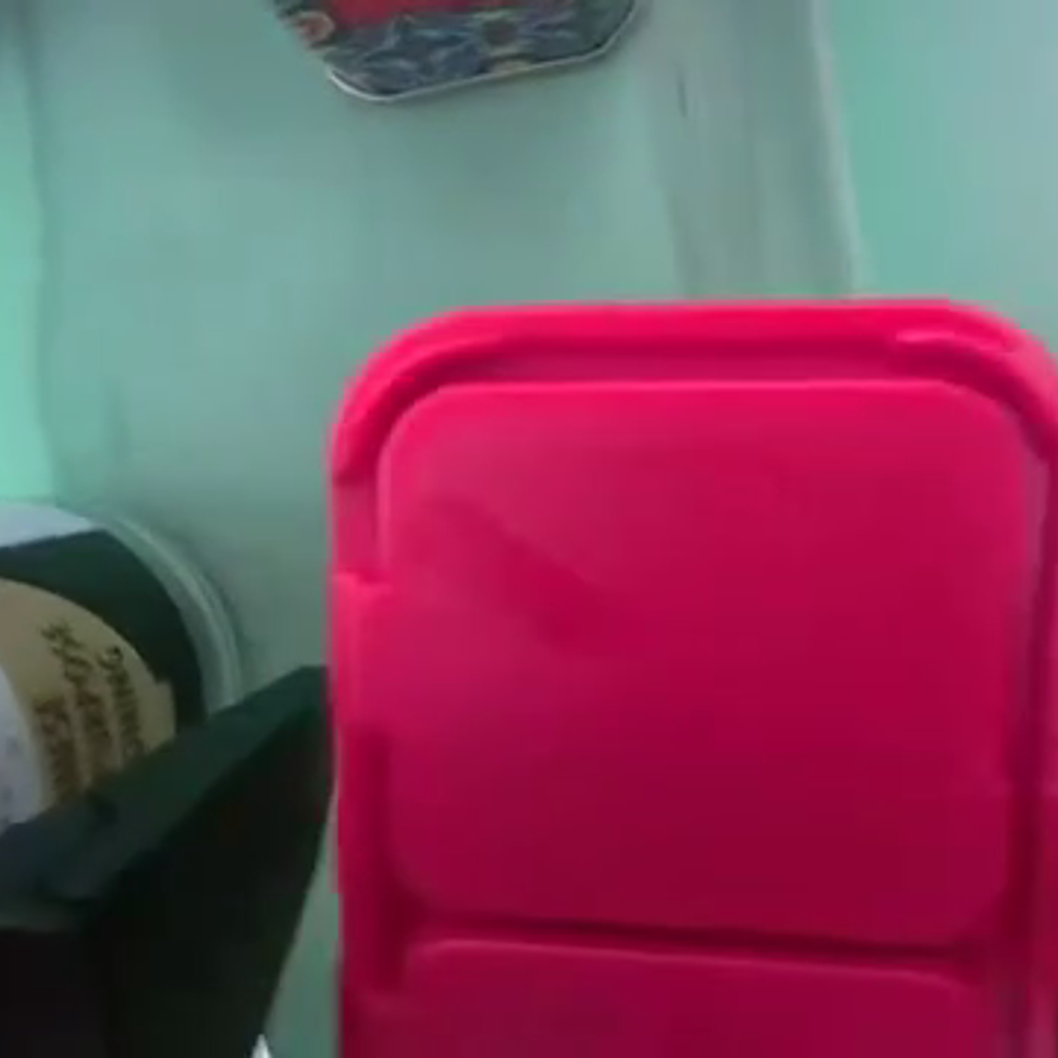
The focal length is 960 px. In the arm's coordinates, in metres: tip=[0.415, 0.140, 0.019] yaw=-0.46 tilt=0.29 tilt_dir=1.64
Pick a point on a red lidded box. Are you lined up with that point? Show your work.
Red lidded box: at (703, 589)
Where the gripper would land: (622, 704)
Offset right in the image ≈ 0.009 m
Offset up in the image ≈ 0.019 m
Image right, in the arm's axes = (cos(yaw), sin(yaw)) = (cos(-0.46), sin(-0.46)) = (0.896, -0.444)
Image up, in the arm's axes = (-sin(yaw), cos(yaw)) = (0.444, 0.896)
Move = offset right × image right + offset up × image up = 0.009 × (0.896, -0.444) + 0.019 × (0.444, 0.896) = (0.017, 0.013) m
Goal = tip + move = (0.415, 0.140) + (0.017, 0.013) = (0.432, 0.153) m
Length of the move = √(0.017² + 0.013²) = 0.021 m
Lined up (within 0.02 m)? 0.021 ≥ 0.02, so no
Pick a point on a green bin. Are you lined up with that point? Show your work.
Green bin: at (556, 204)
Where the gripper would land: (622, 704)
Offset right in the image ≈ -0.011 m
Offset up in the image ≈ 0.064 m
Image right, in the arm's axes = (cos(yaw), sin(yaw)) = (cos(-0.46), sin(-0.46)) = (0.896, -0.444)
Image up, in the arm's axes = (-sin(yaw), cos(yaw)) = (0.444, 0.896)
Move = offset right × image right + offset up × image up = -0.011 × (0.896, -0.444) + 0.064 × (0.444, 0.896) = (0.019, 0.062) m
Goal = tip + move = (0.415, 0.140) + (0.019, 0.062) = (0.434, 0.202) m
Length of the move = √(0.019² + 0.062²) = 0.065 m
Lined up (within 0.02 m)? 0.065 ≥ 0.02, so no
